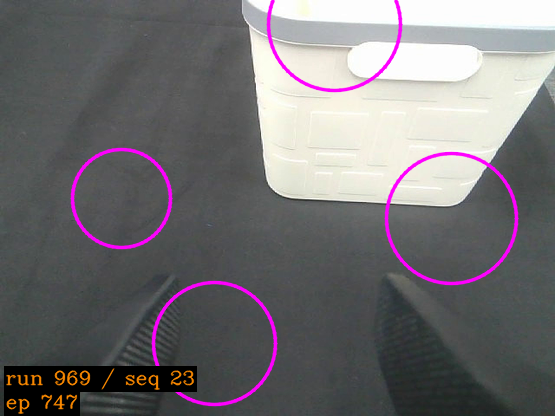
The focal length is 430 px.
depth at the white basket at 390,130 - 14 inches.
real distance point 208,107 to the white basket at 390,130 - 10 inches.
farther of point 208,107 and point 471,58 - Point 208,107.
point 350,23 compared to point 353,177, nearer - Point 350,23.
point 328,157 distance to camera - 16 inches.
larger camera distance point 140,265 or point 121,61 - Point 121,61.
